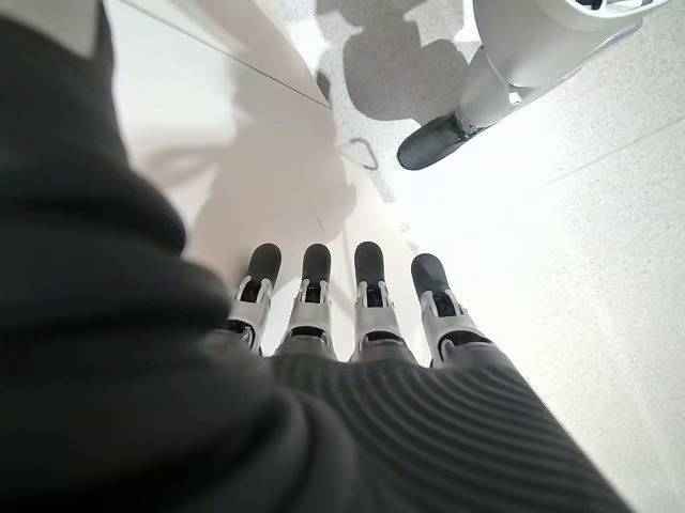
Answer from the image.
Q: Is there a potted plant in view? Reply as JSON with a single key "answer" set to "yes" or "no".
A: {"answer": "no"}
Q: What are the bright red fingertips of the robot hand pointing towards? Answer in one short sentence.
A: The fingertips are black rather than bright red, and they point towards a pale surface with shadows on it.
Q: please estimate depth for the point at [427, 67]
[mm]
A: 525 mm
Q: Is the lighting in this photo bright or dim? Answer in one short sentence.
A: The lighting is bright, with some pale areas washed out.
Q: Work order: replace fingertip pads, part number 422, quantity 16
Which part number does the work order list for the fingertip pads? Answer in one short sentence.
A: The work order lists part number 422.
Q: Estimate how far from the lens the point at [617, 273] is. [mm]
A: 538 mm
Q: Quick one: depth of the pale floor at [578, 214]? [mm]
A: 528 mm
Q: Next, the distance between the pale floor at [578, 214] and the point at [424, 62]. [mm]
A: 359 mm
